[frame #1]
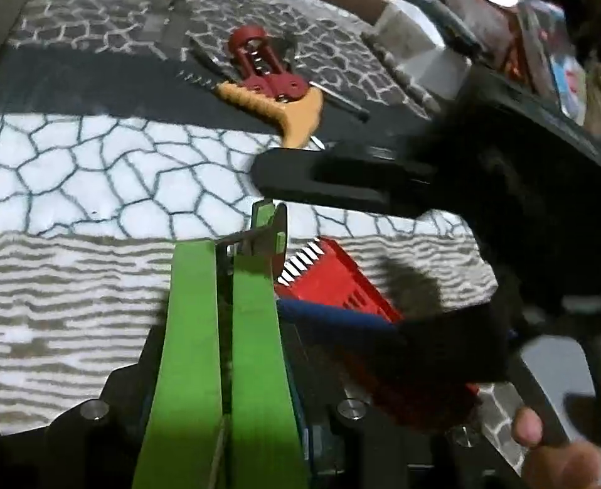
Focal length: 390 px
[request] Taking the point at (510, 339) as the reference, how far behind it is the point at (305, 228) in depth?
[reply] 0.106 m.
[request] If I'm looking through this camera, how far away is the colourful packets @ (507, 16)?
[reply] 0.427 m.
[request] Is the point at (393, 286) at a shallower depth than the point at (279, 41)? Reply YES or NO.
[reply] YES.
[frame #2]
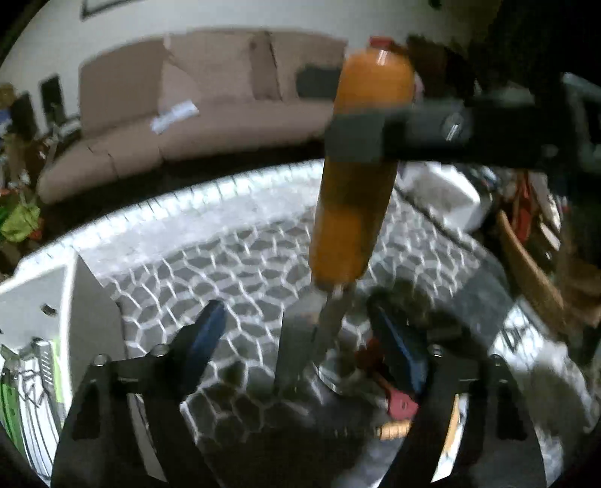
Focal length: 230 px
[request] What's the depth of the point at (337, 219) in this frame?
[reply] 0.101 m.
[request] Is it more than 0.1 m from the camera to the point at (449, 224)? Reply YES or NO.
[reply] YES.
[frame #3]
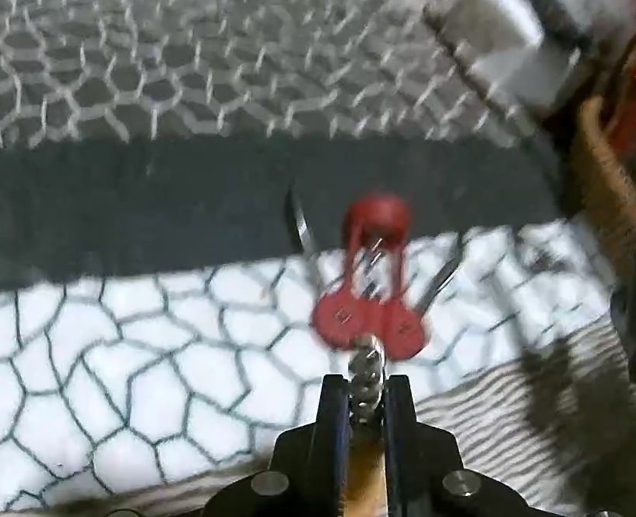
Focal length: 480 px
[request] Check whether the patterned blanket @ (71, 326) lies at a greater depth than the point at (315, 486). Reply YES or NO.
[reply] YES.
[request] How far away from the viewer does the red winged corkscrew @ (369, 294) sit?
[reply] 0.263 m.
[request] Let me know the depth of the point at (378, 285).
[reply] 0.273 m.
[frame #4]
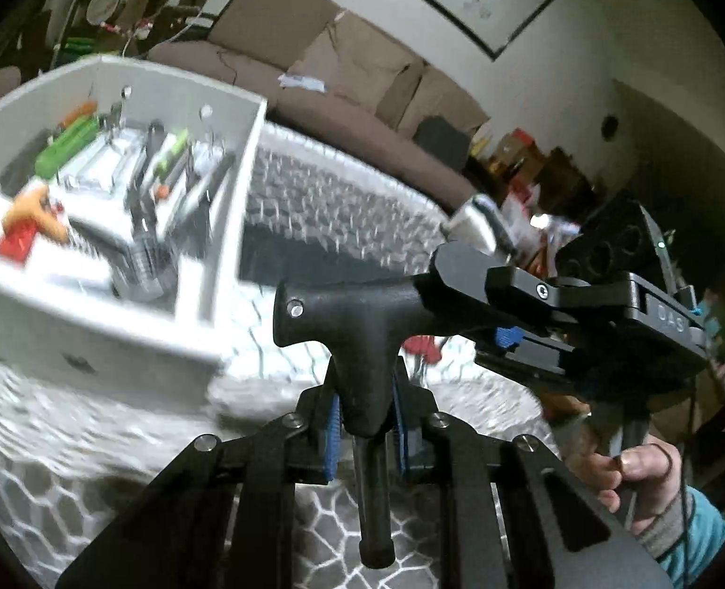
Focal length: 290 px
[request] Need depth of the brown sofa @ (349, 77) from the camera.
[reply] 1.216 m.
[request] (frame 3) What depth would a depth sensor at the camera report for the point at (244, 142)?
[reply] 0.298 m.
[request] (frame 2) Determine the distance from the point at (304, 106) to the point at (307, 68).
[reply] 0.363 m.
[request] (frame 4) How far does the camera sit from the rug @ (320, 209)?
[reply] 0.437 m.
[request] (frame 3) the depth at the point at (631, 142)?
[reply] 0.387 m.
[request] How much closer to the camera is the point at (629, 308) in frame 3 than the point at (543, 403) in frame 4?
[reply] 0.267 m.
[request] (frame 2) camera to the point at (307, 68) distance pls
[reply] 1.128 m.
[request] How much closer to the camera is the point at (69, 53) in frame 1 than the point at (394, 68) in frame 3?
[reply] 0.177 m.
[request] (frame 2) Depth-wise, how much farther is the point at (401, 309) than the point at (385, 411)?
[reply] 0.084 m.
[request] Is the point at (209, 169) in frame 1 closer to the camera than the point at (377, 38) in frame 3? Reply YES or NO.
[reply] YES.
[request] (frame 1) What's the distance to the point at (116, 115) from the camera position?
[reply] 0.223 m.
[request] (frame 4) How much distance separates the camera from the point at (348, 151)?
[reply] 1.093 m.
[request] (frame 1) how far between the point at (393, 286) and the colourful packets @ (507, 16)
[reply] 0.461 m.
